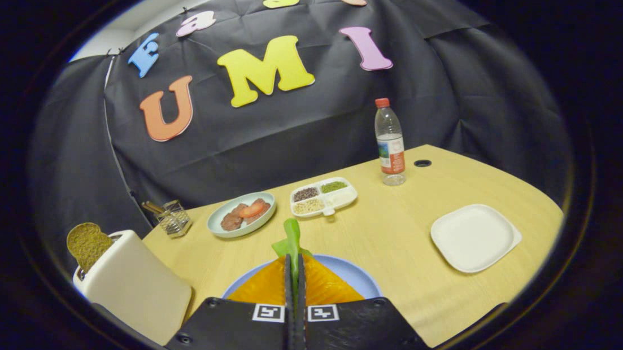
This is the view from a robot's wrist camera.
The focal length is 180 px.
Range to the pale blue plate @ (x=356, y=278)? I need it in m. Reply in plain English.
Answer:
Relative to the camera, the pale blue plate @ (x=356, y=278) sits at a depth of 0.185 metres.
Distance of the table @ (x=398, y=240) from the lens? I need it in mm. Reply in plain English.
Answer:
From where the picture was taken, the table @ (x=398, y=240) is about 245 millimetres away.
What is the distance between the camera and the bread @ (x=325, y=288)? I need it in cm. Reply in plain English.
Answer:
The depth of the bread @ (x=325, y=288) is 8.6 centimetres.
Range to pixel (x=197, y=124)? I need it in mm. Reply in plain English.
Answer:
Measured from the camera, pixel (x=197, y=124) is 636 millimetres away.
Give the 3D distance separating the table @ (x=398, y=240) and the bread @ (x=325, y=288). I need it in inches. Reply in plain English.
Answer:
Measured point to point, the table @ (x=398, y=240) and the bread @ (x=325, y=288) are 8.2 inches apart.
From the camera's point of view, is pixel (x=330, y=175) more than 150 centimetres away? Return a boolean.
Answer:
False
